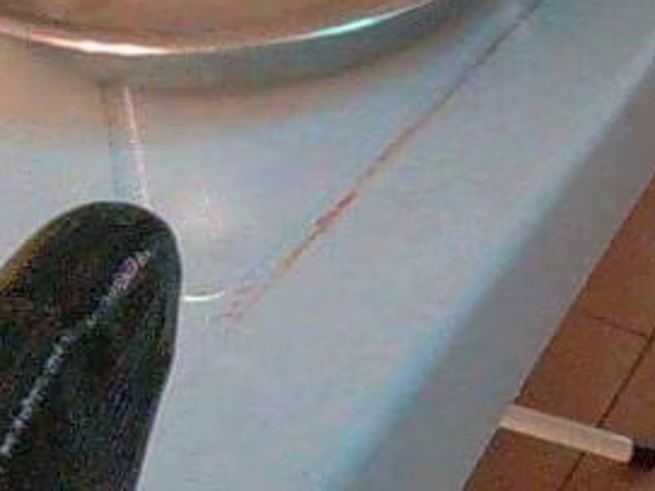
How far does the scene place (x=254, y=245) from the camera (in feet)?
0.58

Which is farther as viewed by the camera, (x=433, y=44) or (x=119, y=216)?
(x=433, y=44)

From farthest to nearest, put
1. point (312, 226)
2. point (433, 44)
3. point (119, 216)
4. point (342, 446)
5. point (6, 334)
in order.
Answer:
point (433, 44) → point (312, 226) → point (342, 446) → point (119, 216) → point (6, 334)

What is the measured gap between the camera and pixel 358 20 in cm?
20.6

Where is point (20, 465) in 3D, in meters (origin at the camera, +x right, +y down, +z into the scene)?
(-0.020, 0.014, 0.067)

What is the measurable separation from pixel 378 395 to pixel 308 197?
0.164 feet

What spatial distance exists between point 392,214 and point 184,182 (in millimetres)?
43

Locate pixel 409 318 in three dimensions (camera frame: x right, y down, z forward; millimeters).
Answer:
(13, 12, 158)

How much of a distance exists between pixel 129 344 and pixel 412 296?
8.0 centimetres

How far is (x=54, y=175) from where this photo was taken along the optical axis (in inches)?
8.00

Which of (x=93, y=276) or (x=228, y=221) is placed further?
(x=228, y=221)

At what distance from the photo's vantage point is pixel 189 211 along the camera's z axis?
0.19 metres

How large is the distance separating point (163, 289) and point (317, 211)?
0.283ft

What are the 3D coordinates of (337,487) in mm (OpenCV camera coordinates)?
(2, 34, 141)

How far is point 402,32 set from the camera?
0.697ft

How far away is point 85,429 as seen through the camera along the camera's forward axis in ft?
0.26

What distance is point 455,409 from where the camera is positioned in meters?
0.17

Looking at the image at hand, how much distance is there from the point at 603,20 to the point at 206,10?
0.330 feet

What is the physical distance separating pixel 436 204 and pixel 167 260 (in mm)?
87

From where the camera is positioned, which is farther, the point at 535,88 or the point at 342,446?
the point at 535,88

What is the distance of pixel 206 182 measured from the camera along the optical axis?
0.19 metres

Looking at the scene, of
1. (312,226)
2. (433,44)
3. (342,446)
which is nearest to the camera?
(342,446)

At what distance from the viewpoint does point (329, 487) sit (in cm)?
14.0
